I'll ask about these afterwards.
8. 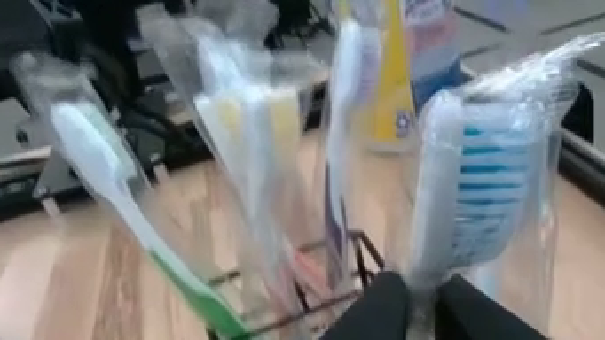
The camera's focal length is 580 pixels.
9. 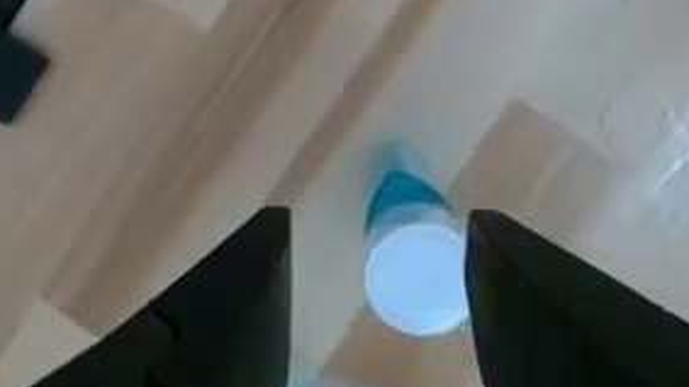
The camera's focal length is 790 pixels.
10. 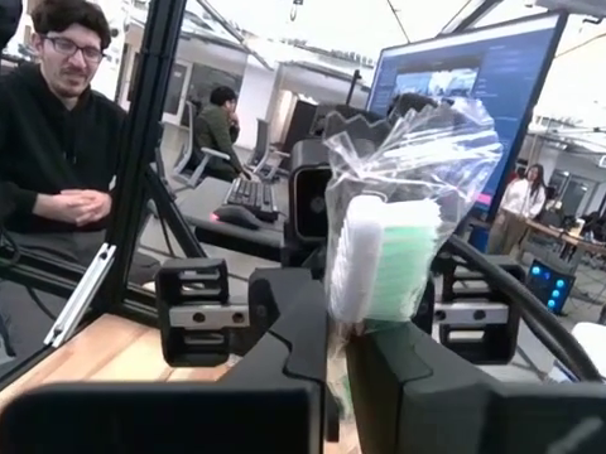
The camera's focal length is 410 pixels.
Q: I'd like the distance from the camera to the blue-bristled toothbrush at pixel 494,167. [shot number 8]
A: Approx. 0.114 m.
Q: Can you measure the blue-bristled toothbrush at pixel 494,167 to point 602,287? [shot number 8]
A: Approx. 0.255 m.
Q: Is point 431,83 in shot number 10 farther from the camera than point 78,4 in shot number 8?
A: Yes.
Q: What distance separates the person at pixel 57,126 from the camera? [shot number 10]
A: Approx. 1.101 m.
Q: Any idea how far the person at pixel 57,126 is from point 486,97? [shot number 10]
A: Approx. 1.094 m.
